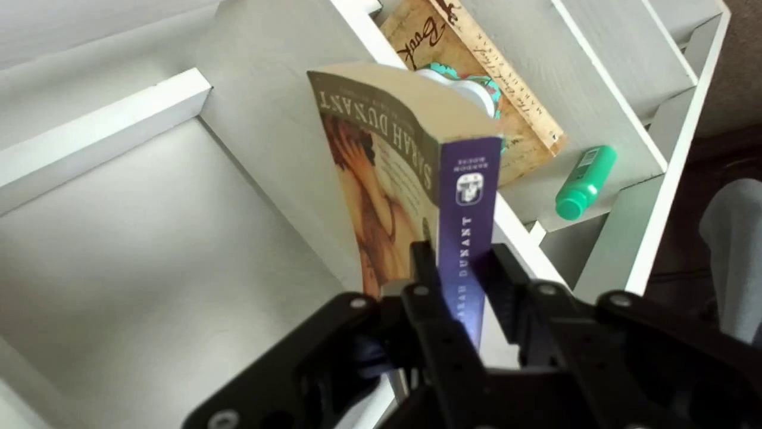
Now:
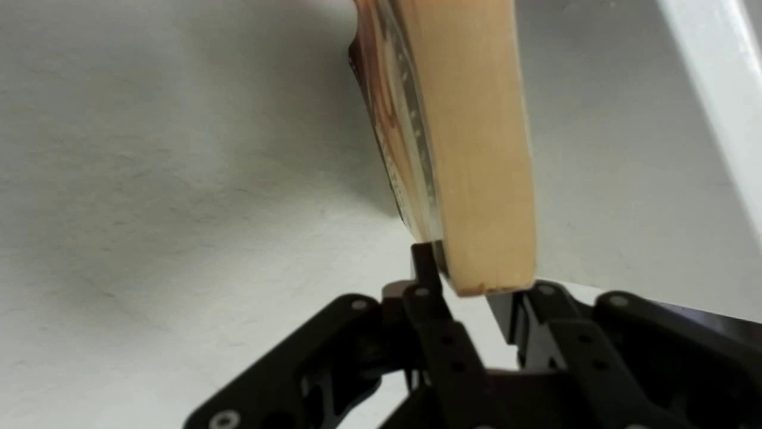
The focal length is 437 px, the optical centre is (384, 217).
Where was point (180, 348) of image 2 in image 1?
out of view
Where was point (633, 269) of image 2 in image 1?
out of view
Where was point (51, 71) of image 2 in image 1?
out of view
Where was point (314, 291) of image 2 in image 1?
out of view
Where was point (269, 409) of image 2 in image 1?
on the gripper
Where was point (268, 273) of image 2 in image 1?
out of view
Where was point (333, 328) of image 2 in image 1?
on the gripper
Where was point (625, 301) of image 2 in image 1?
on the gripper
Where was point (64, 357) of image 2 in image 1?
out of view
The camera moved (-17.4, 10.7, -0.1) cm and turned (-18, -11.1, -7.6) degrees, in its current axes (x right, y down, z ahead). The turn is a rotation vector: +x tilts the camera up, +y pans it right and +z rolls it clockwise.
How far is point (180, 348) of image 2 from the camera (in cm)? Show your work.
Same point in image 1: out of view, so can't triangulate
Estimated depth ≈ 26.8 cm
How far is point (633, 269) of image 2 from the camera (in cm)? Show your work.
Same point in image 1: out of view, so can't triangulate
Estimated depth ≈ 26.1 cm
